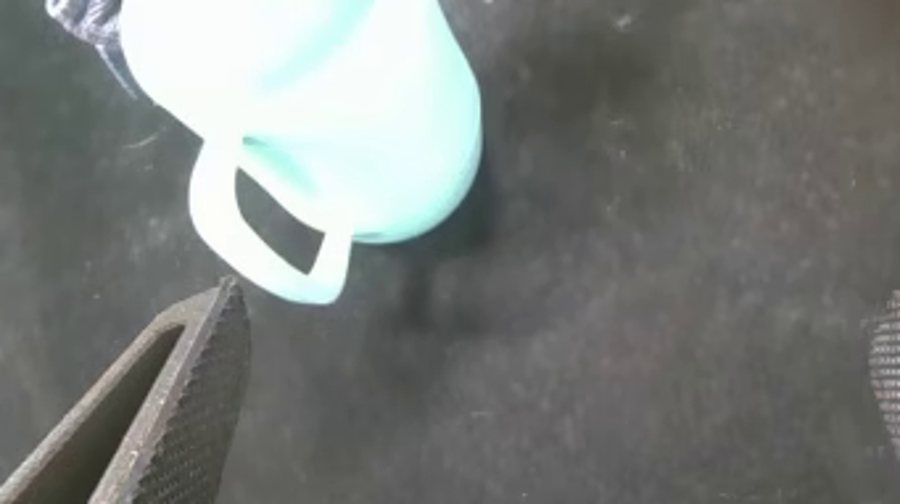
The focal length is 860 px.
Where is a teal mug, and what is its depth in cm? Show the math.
Pixel: (318, 72)
Edge pixels: (183, 122), (442, 15)
Apparent size = sqrt((442 - 183)^2 + (122 - 15)^2) = 280 px
True size ≈ 7.4 cm
Depth = focal length * true size / apparent size = 860 * 7.4 / 280 = 22.7 cm
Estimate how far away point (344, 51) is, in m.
0.208
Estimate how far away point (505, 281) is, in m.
0.271
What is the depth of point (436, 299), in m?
0.276
